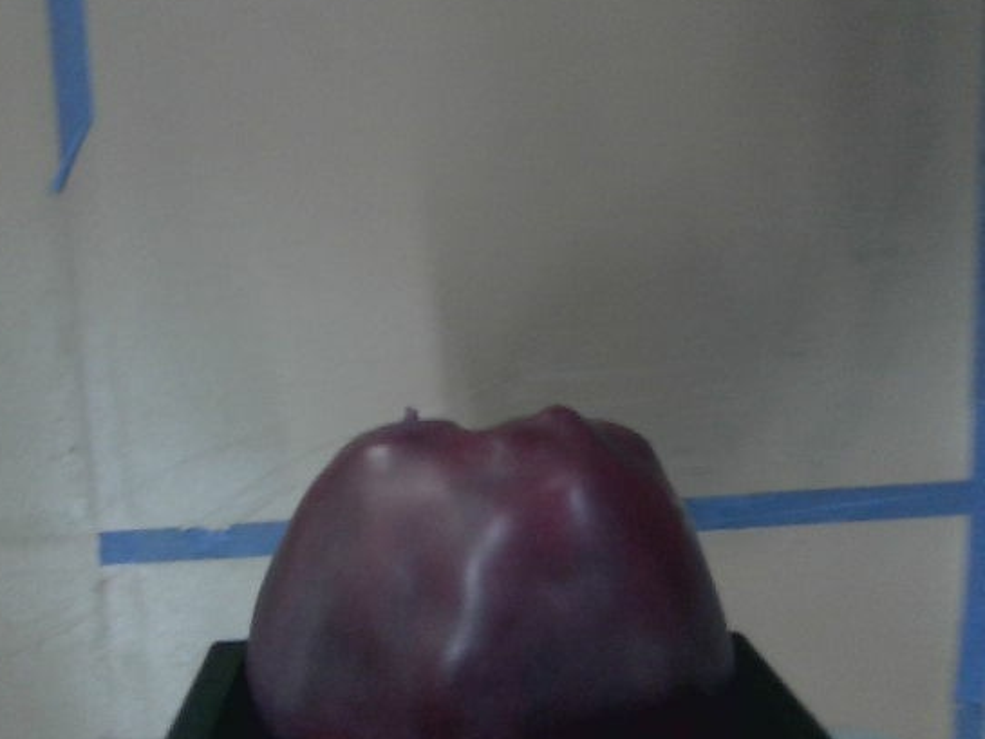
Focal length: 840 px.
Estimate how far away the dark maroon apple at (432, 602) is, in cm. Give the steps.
Physical size ≈ 7.9 cm
Edge pixels: (256, 604), (716, 599)
Size in the image = sqrt((716 - 256)^2 + (604 - 599)^2) = 460 px
Depth = focal length * physical size / size in the image = 840 * 7.9 / 460 = 14.4 cm
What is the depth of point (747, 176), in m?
0.222
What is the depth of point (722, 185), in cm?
22.2
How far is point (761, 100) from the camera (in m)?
0.219
